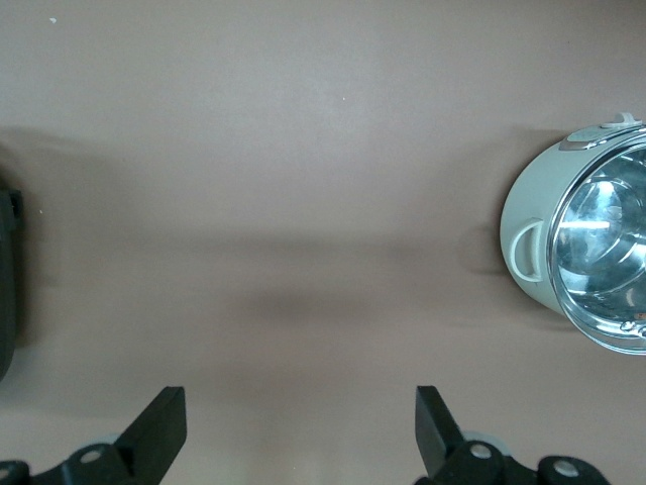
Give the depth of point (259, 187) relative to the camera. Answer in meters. 0.536 meters or so.
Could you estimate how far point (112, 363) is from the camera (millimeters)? Its depth is about 582 millimeters.
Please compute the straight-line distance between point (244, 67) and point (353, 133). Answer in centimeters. About 16.5 centimeters apart.
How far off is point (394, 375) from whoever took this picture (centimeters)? It's 60.2 centimeters away.
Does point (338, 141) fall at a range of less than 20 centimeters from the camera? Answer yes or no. no
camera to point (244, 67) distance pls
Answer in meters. Maybe 0.504 meters.
